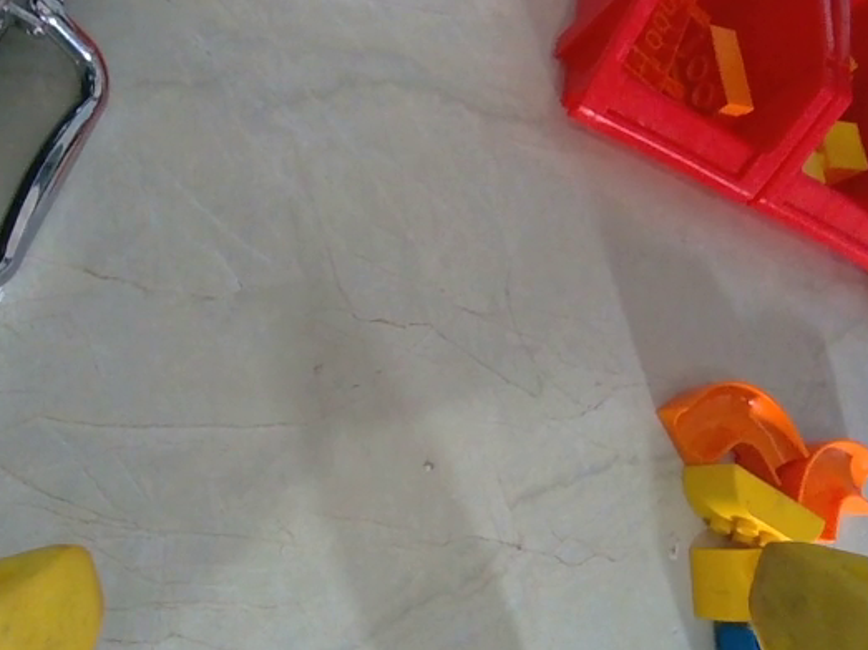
> Treating the image as a 2D array with row 0 at the bottom, is the chrome handle at column 27, row 0 in a lower-numbered row than the yellow lego at column 739, row 504?
No
> Approaching the yellow lego at column 739, row 504 to sweep it over to the chrome handle at column 27, row 0: come at it from the right or left, in camera terms?
Right
> Which is horizontally closer to the left edge of the image, the chrome handle at column 27, row 0 or the yellow lego at column 739, row 504?
The chrome handle
> A graduated filter darkens the photo progressively toward its top edge. Which of the yellow lego at column 739, row 504 or the chrome handle at column 27, row 0 gets darkened more?
The chrome handle
